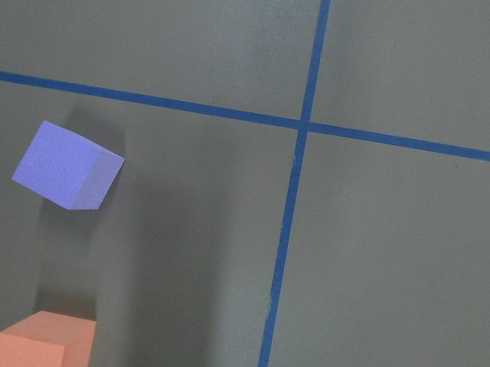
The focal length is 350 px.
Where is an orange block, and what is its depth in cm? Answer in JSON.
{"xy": [46, 342], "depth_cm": 30.8}
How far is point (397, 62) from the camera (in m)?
0.380
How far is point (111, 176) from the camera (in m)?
0.366
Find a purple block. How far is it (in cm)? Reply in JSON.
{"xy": [67, 176], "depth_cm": 31.7}
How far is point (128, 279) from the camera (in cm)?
37.3
